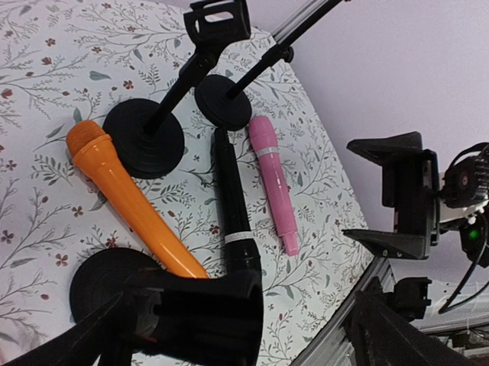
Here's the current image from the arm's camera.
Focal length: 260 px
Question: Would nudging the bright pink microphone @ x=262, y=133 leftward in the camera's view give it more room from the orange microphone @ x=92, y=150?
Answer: no

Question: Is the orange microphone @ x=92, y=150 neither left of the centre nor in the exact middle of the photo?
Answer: no

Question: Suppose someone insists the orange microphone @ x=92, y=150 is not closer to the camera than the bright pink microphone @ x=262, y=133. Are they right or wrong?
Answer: wrong

